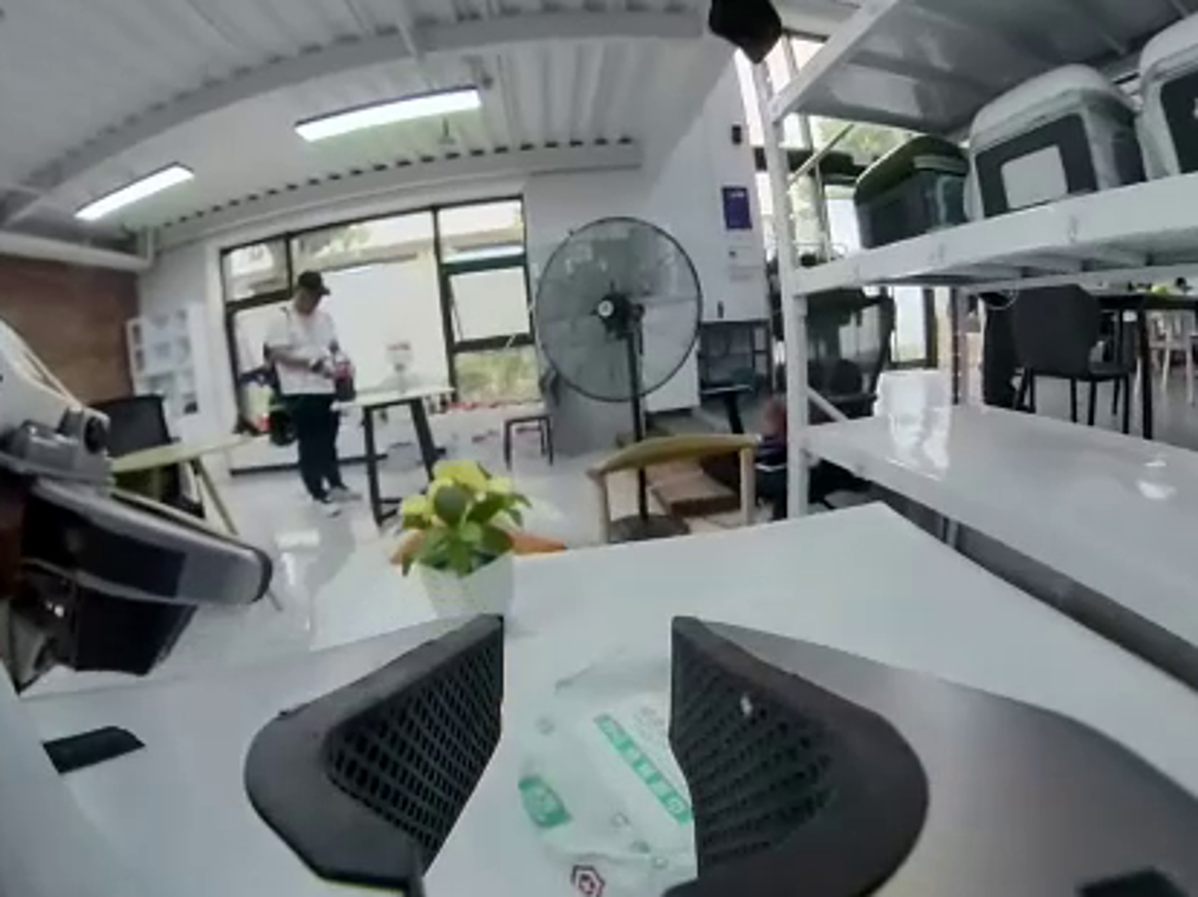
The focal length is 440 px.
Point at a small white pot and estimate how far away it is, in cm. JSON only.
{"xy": [484, 591], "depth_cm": 36.8}
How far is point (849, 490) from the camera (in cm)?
132.5
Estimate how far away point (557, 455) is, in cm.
378.6
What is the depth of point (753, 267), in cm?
431.1
